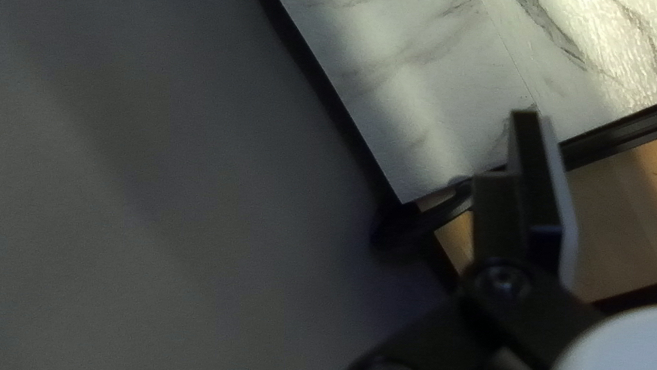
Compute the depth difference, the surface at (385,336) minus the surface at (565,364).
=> By about 563 millimetres.
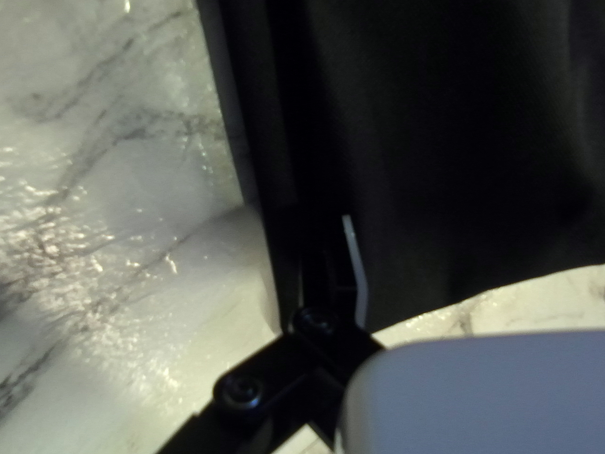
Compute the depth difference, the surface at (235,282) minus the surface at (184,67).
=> By about 28 millimetres.
